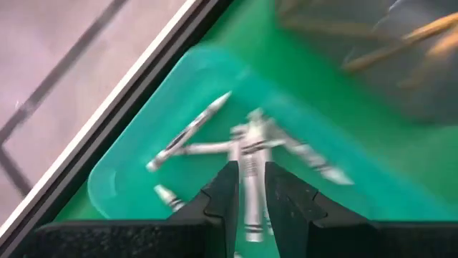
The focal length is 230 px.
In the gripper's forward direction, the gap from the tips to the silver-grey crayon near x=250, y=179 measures 61 mm.
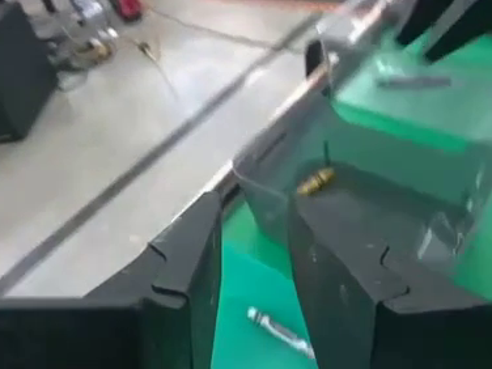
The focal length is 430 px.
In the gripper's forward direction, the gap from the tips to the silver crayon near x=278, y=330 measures 166 mm.
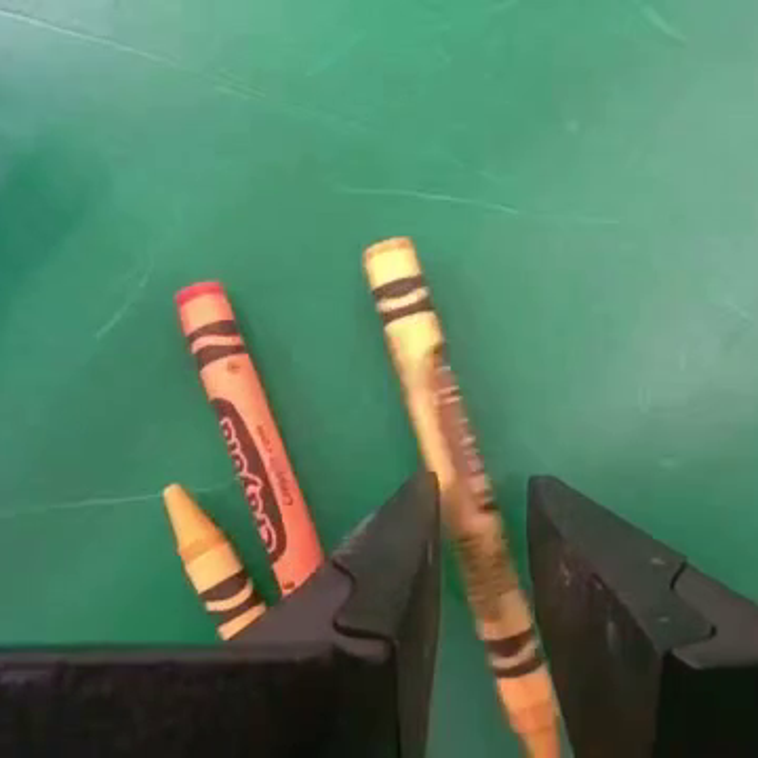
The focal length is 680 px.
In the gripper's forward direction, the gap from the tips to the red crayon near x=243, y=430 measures 10 mm.
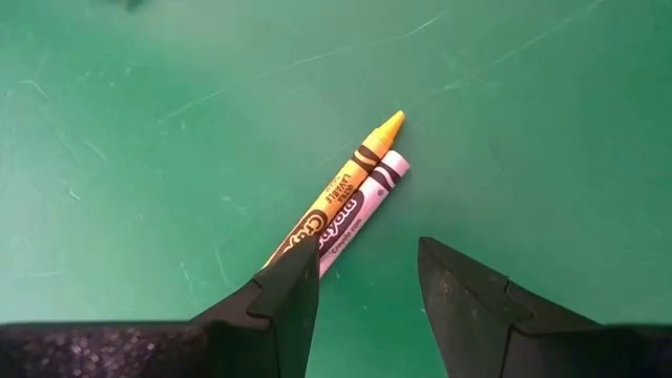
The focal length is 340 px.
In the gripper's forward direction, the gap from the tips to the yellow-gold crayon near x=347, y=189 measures 10 mm.
